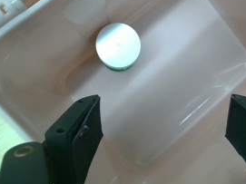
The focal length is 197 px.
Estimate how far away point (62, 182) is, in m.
0.070
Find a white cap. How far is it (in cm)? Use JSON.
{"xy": [118, 47], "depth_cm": 17.7}
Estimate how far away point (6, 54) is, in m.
0.110
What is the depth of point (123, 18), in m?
0.227
